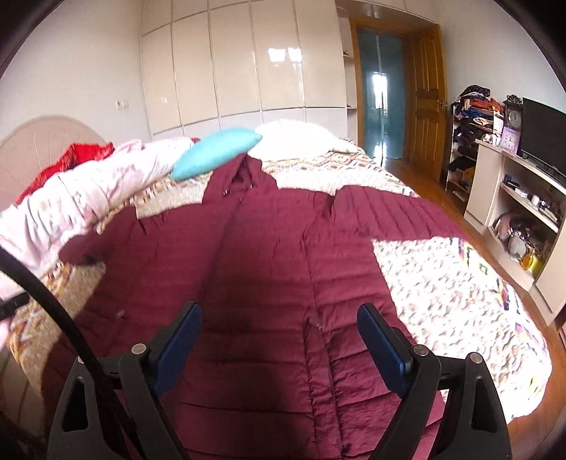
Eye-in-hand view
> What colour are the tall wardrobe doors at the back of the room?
Cream or off-white
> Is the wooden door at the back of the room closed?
No, the wooden door is standing open.
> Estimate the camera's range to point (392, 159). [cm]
around 282.8 cm
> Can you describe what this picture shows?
A maroon quilted coat is spread out on a bed with patterned bedding and pillows in a bedroom, with dark gripper jaws in the foreground.
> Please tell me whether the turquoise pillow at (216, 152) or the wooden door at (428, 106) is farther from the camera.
the wooden door
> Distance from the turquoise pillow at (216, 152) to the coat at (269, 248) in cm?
around 69.5 cm
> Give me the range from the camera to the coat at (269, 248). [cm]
around 34.6 cm
